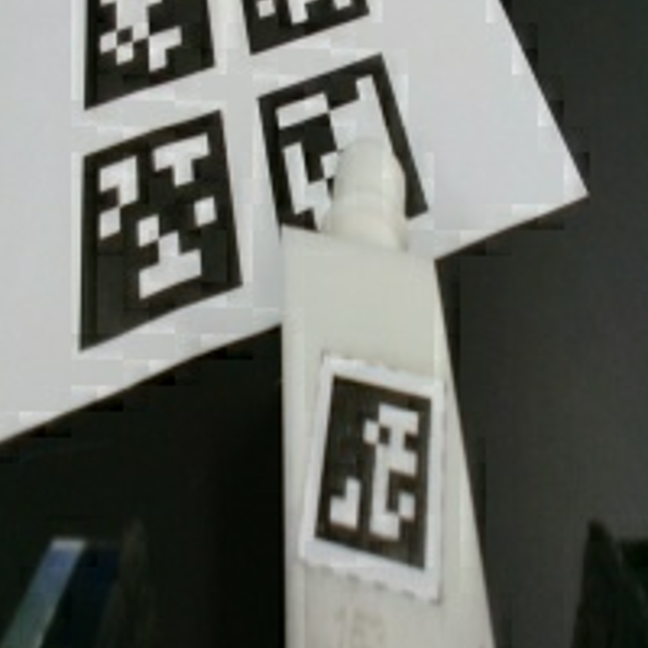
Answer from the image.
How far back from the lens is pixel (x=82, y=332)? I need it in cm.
15.3 cm
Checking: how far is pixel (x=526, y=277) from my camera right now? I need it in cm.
15.3 cm
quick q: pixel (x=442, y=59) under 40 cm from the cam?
yes
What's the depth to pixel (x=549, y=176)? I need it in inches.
6.6 in
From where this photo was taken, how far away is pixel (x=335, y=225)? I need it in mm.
128 mm
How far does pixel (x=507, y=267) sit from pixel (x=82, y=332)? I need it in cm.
12.7 cm
